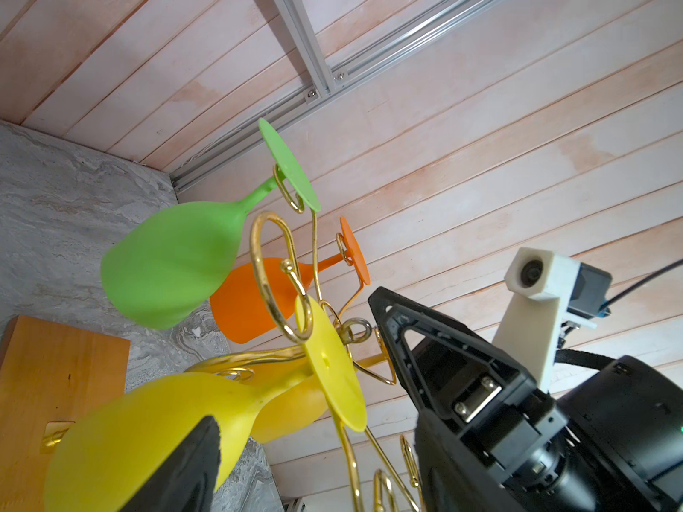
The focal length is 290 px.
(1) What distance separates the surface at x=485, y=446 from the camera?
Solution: Approx. 168 mm.
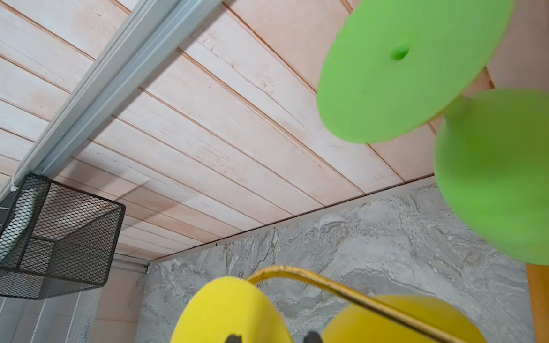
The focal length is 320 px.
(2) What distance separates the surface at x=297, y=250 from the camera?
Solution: Approx. 539 mm.
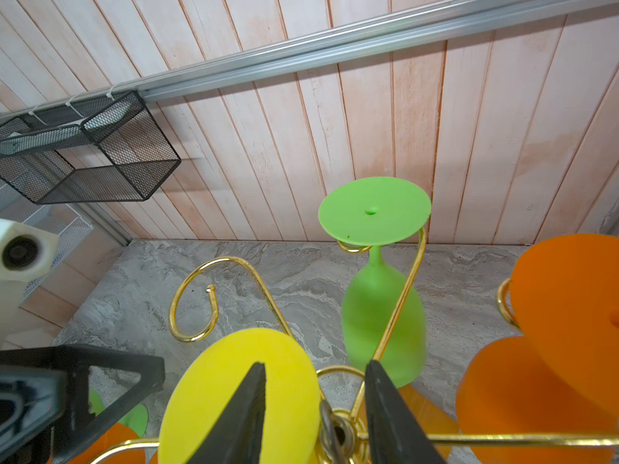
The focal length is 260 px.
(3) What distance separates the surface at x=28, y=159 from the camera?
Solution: Approx. 549 mm.
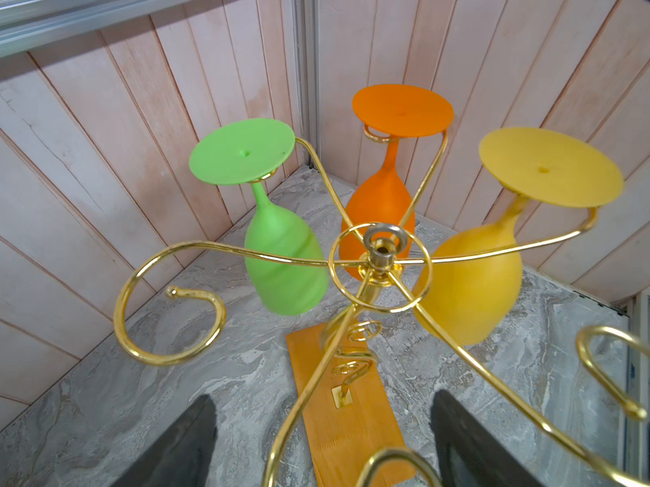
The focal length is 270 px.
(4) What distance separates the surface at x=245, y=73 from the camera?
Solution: Approx. 506 mm.
